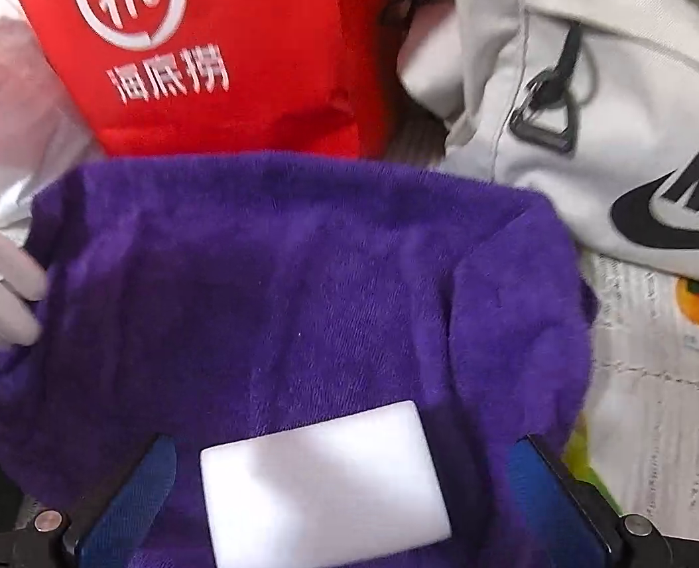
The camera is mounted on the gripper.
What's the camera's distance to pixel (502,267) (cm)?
~17.2 cm
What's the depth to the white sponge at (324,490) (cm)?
~12.0 cm
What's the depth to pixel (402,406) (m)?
~0.134 m
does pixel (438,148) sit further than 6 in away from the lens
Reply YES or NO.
YES
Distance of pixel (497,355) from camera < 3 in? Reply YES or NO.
NO
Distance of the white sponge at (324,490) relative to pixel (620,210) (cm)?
~18.4 cm
